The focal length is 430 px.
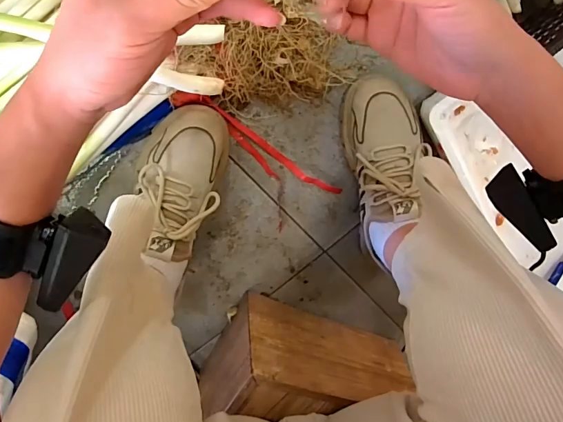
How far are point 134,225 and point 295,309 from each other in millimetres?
388

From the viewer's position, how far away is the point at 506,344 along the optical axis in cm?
24.4

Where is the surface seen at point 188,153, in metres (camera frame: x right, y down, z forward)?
(-0.113, -0.070, 0.505)

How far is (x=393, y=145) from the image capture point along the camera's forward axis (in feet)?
1.71

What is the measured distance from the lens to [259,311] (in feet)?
2.01

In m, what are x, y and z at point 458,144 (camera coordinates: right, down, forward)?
(0.249, -0.094, 0.558)

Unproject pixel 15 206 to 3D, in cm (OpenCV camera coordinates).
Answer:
(-14.8, -0.3, 20.3)

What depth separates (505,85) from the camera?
0.22m

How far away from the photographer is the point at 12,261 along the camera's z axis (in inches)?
8.48

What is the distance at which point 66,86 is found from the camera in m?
0.18

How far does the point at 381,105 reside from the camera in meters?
0.51

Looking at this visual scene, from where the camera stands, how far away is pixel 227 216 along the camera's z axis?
0.60 metres

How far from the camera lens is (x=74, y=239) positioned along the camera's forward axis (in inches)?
9.20
